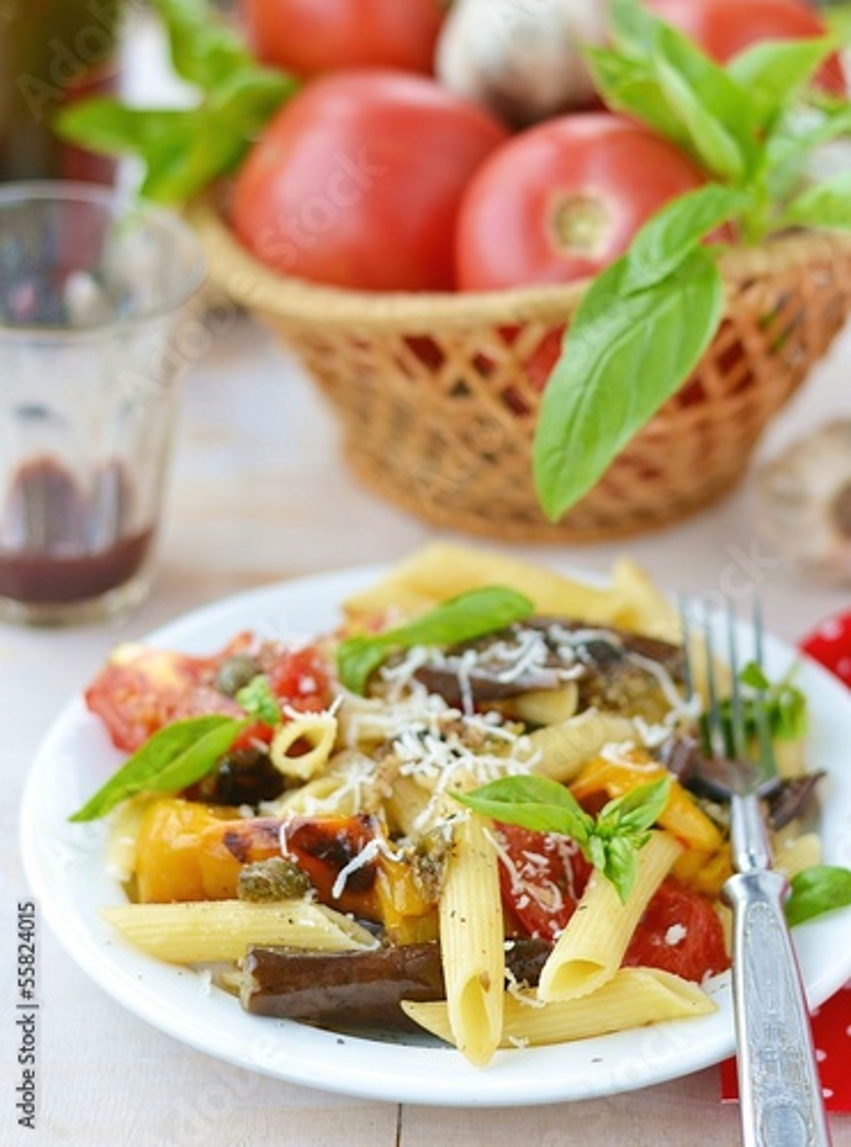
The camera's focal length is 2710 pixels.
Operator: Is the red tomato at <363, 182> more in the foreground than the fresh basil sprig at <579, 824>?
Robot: no
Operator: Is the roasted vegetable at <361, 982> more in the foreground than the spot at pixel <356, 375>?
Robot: yes
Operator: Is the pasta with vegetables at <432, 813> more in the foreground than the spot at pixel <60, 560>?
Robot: yes
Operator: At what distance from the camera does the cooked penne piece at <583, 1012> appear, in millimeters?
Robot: 585 millimeters
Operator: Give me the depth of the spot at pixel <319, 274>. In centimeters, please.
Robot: 77.4 centimeters
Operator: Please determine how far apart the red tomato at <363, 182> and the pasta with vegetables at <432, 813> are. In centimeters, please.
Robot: 22.5 centimeters
